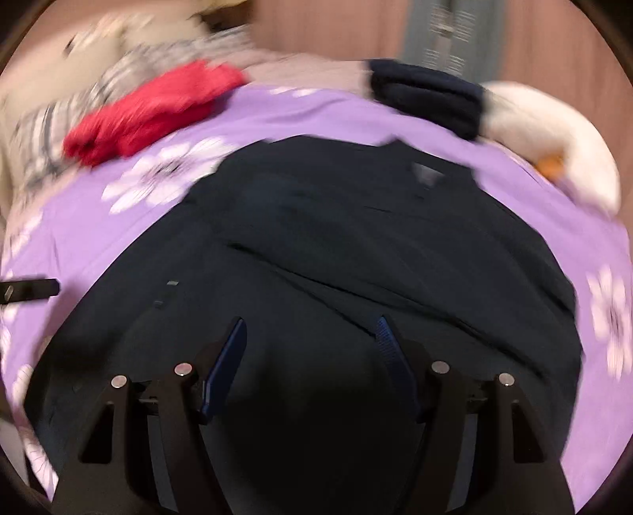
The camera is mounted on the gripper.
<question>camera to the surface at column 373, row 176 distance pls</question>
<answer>33.7cm</answer>
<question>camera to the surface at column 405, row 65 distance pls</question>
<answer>41.9cm</answer>
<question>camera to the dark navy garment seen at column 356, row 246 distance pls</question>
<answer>22.2cm</answer>
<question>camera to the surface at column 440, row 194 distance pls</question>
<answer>32.4cm</answer>
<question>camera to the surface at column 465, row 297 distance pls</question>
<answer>18.4cm</answer>
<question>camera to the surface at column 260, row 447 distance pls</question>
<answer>11.9cm</answer>
